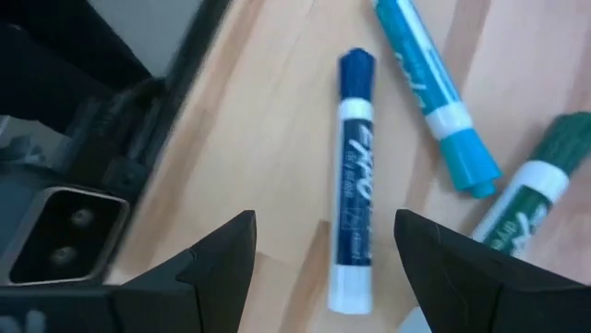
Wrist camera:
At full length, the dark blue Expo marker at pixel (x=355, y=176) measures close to 0.118 metres.
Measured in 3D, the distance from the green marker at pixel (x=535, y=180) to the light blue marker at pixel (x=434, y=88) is 0.054 metres.
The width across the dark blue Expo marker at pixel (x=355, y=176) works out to 0.016 metres.
